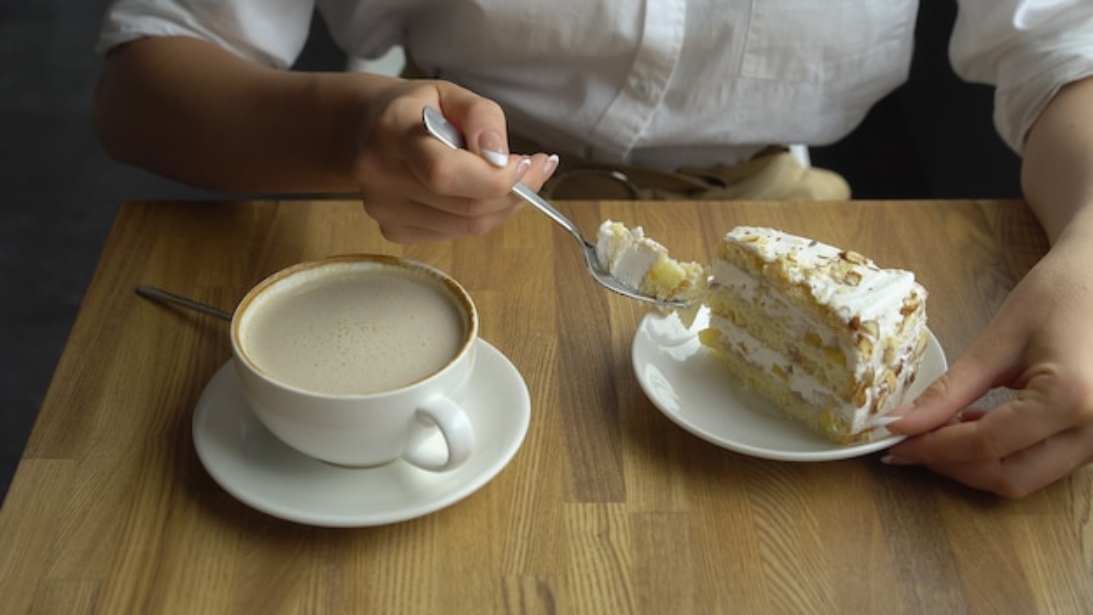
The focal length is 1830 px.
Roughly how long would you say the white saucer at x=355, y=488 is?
146mm.
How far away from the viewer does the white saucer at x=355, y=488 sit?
833mm.
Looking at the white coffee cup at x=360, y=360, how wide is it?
109mm.
